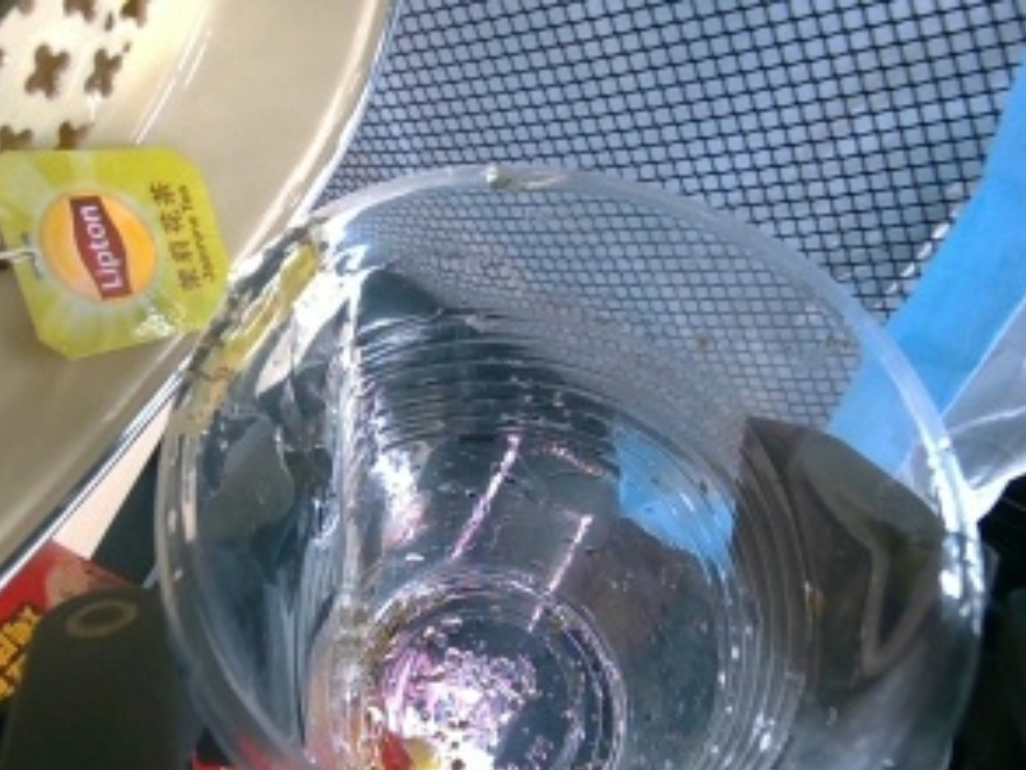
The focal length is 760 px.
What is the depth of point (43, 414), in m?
0.11
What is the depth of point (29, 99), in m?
0.10
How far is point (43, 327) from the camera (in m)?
0.11
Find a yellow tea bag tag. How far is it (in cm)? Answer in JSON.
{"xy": [103, 208], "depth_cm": 11.2}
